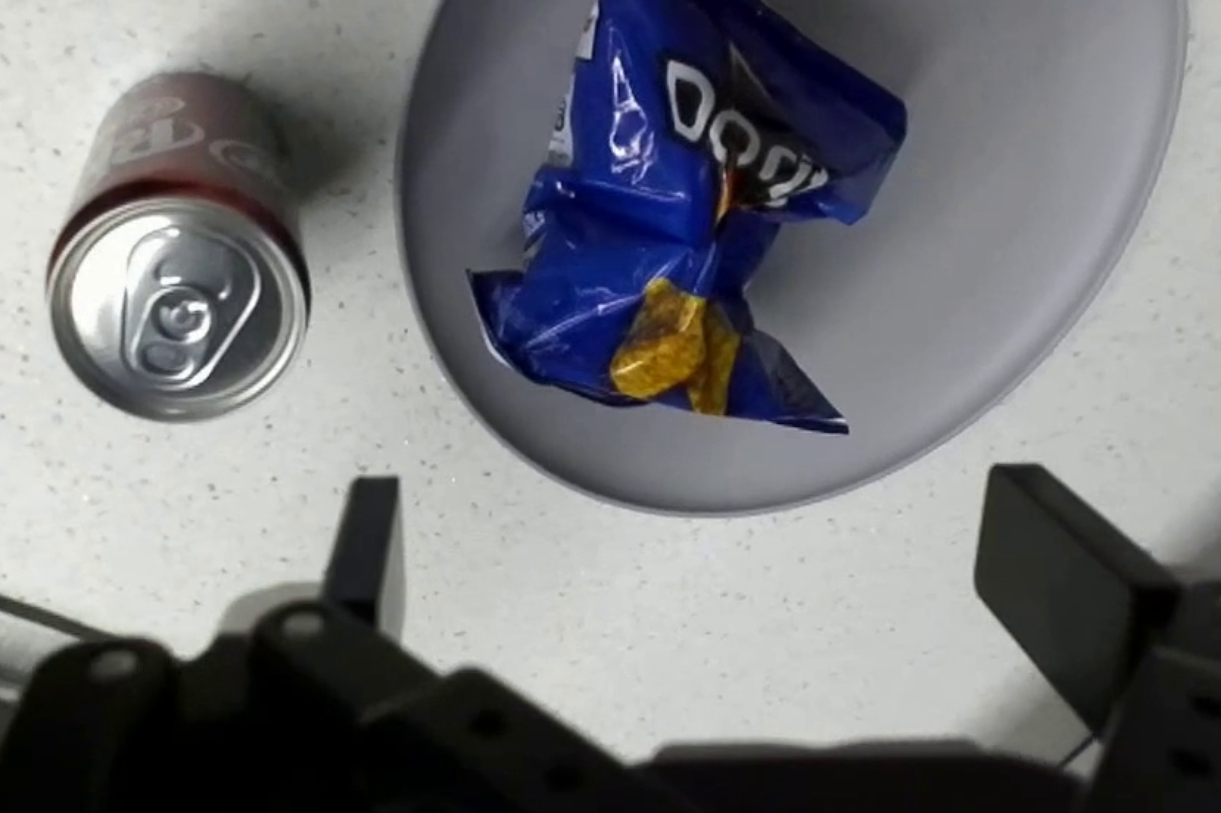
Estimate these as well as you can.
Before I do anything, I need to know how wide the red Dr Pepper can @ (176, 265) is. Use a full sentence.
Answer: The real-world width of the red Dr Pepper can @ (176, 265) is close to 5.1 centimeters.
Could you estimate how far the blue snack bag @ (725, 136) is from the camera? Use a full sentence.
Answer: The blue snack bag @ (725, 136) appears at a camera distance of 27.3 centimeters.
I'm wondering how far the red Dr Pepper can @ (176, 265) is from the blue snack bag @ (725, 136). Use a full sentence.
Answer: The direct distance between the blue snack bag @ (725, 136) and the red Dr Pepper can @ (176, 265) works out to 13.9 centimeters.
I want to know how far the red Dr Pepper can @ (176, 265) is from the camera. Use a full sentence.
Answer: From where the picture was taken, the red Dr Pepper can @ (176, 265) is about 22.7 centimeters away.
